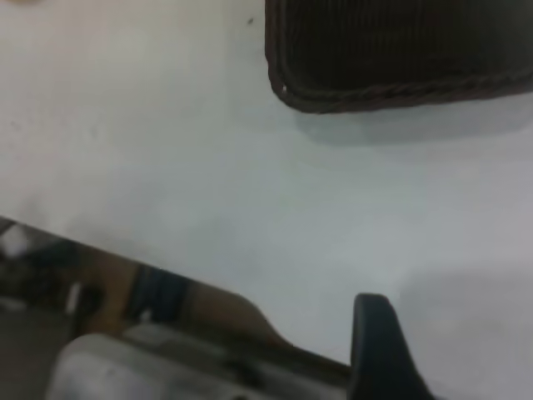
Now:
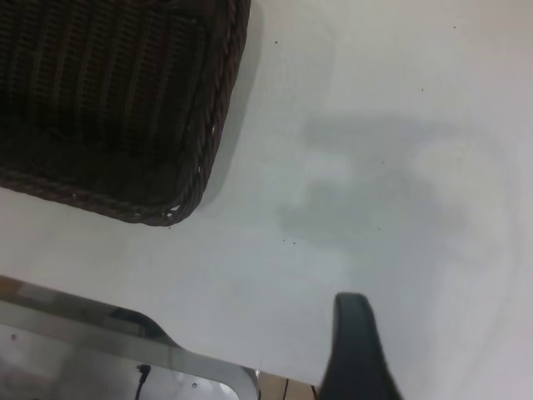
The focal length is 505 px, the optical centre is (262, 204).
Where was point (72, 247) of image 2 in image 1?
[174, 221]
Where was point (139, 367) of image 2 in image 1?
out of view
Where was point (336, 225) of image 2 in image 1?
[462, 199]
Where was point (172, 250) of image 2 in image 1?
[275, 226]
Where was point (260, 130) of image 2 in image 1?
hidden
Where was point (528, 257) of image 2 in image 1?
out of view
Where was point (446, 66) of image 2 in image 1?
out of view
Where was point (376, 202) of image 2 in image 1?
[511, 173]
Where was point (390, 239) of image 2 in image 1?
[531, 216]
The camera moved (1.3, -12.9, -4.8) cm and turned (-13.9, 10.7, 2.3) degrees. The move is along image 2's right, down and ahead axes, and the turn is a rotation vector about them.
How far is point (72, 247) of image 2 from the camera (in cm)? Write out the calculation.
Match in image 1: (174, 221)
Lens distortion: small
Corrected for the turn = (174, 221) rotated by (13.9, -10.7, -2.3) degrees = (67, 100)
Shift in y = 100 - 247 = -147 px
Pixels from centre = 100 - 204 = -104 px
Depth = (focal length * move down - pixels from centre * move ahead) / shift = (505 * (-12.9) - (-104) * (-4.8)) / (-147) = (-6514.5 - 499.2) / (-147) = -7013.7 / (-147) = 47.7 cm
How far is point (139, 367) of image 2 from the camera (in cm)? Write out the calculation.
Match in image 1: out of view, so can't triangulate
Estimated depth: about 81.2 cm
